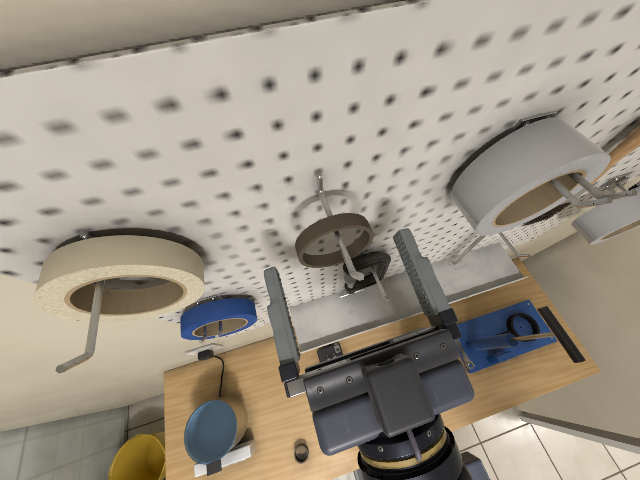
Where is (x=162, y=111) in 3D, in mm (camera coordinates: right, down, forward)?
(-80, -65, 127)

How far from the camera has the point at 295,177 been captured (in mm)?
199

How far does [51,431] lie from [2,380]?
1155 mm

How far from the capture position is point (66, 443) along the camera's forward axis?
1228 millimetres

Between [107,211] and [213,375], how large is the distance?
0.92 m

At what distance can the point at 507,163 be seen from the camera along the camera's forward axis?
0.22m

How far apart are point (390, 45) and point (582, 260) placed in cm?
132.2

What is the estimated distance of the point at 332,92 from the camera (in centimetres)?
14.6

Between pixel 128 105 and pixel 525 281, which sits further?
pixel 525 281

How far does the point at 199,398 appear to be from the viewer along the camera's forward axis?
871mm

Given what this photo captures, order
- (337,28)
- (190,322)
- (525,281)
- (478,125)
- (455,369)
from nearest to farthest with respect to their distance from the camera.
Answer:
(337,28) < (455,369) < (478,125) < (190,322) < (525,281)

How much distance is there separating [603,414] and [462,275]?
47.21 inches

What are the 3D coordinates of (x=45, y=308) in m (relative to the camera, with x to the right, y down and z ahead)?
(-0.207, 0.052, 0.188)

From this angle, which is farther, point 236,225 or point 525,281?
point 525,281

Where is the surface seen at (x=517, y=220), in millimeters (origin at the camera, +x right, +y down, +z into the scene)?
(220, -22, 278)

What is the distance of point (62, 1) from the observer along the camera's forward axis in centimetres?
10.1

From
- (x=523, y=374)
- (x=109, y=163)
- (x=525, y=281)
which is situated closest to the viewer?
(x=109, y=163)

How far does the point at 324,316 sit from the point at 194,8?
0.52 metres

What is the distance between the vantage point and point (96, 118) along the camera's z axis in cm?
12.1

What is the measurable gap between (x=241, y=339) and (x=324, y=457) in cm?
45.3

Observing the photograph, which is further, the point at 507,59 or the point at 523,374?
the point at 523,374

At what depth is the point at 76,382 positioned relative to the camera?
0.67 m

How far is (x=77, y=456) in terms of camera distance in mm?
1261
